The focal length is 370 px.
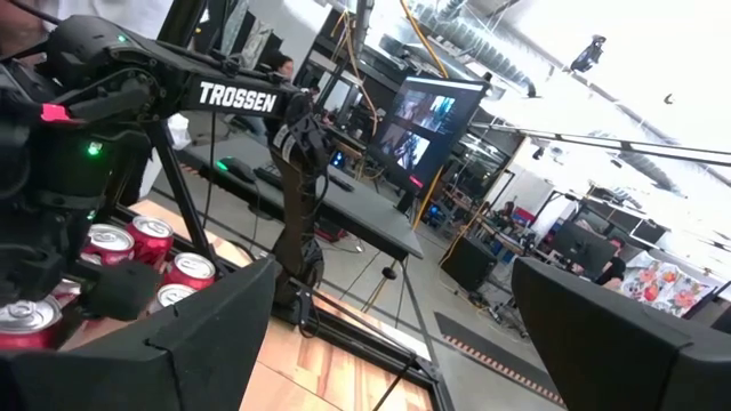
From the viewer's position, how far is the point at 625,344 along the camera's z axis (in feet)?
0.22

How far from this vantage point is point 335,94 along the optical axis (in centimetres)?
467.5

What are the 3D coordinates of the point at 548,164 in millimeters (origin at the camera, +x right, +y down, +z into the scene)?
(2589, -599, 5114)

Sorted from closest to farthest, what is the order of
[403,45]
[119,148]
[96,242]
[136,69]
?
1. [136,69]
2. [119,148]
3. [96,242]
4. [403,45]

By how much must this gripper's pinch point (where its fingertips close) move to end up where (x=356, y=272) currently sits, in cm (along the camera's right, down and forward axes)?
(-6.4, 55.7, 320.1)

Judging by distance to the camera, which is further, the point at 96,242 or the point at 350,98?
the point at 350,98

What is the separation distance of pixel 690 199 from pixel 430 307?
143.75 inches

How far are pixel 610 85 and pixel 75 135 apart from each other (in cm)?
511.4

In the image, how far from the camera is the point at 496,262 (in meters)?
4.60

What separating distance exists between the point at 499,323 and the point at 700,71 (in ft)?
10.24

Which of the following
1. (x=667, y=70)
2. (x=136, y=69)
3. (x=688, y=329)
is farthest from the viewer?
(x=667, y=70)

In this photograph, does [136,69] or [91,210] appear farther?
[91,210]

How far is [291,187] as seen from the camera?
540 mm

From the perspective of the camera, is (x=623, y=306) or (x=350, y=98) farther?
(x=350, y=98)

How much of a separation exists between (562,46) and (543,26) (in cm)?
32.0

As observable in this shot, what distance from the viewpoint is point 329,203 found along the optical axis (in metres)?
1.11

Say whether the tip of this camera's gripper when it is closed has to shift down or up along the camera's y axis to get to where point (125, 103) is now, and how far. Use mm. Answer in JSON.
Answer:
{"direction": "up", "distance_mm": 92}

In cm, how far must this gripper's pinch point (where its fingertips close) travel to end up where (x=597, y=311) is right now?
5.1

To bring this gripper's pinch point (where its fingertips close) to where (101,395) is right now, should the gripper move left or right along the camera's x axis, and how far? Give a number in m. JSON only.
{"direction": "left", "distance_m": 0.044}

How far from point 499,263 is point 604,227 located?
1422mm

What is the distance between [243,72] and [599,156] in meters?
5.59

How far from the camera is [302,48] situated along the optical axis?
15.466 feet

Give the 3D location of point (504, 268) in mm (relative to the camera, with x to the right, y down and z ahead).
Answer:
(1955, 842, 5091)

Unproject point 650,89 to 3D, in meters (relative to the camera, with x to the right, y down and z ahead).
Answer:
(3.012, -1.240, 3.822)

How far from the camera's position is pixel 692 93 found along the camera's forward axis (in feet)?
11.52

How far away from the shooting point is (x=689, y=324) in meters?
0.07

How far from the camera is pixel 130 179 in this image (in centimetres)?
67.5
